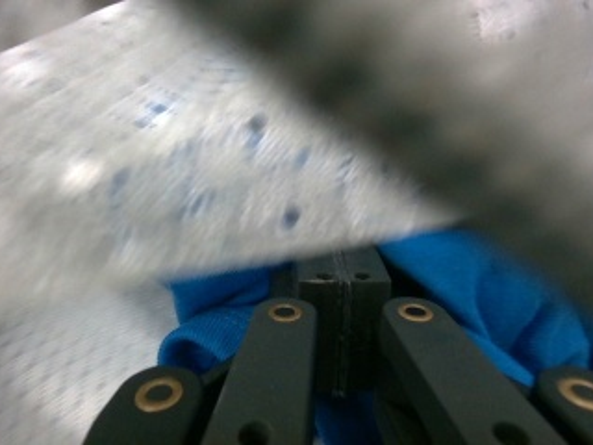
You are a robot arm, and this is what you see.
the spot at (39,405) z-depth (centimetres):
11.0
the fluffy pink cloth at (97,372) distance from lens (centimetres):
Not in view.
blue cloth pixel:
(501,306)
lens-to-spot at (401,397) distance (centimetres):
7.3
